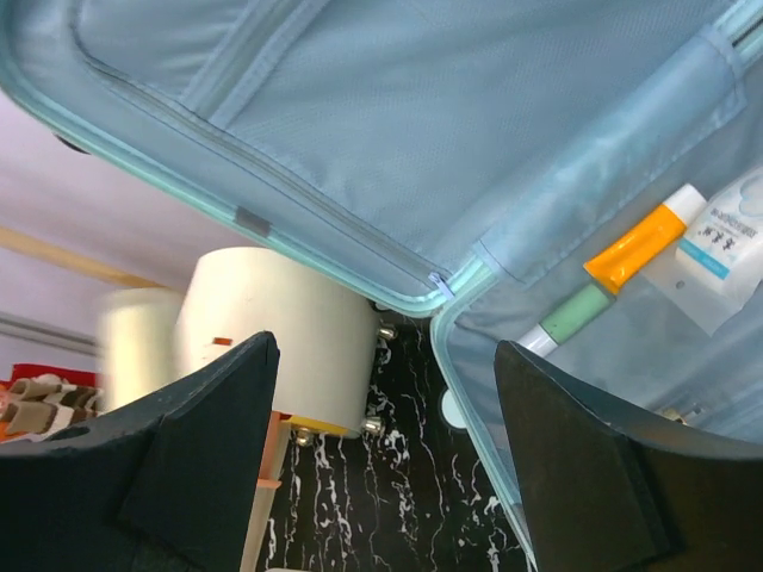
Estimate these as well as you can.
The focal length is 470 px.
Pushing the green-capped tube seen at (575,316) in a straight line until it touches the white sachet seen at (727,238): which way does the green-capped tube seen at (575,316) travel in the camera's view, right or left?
Right.
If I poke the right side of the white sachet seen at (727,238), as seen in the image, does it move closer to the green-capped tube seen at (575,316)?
Yes.
